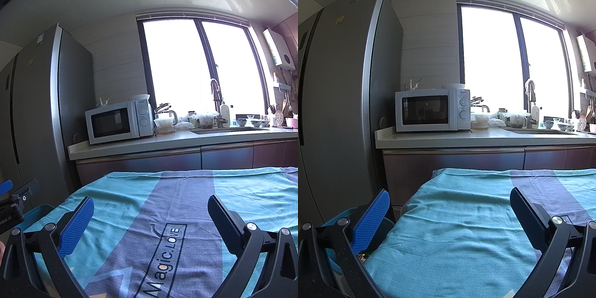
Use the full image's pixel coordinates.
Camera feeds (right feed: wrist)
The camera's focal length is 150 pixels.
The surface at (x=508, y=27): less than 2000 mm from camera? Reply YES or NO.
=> YES
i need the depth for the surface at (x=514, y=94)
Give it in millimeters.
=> Looks like 1296 mm.
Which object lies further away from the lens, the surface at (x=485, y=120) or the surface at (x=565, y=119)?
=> The surface at (x=565, y=119), it's more distant.
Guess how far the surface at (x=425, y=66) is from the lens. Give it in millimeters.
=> Looks like 1114 mm.
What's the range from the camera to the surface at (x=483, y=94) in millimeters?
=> About 1290 mm from the camera.
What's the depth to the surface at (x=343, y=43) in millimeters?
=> 470 mm from the camera.
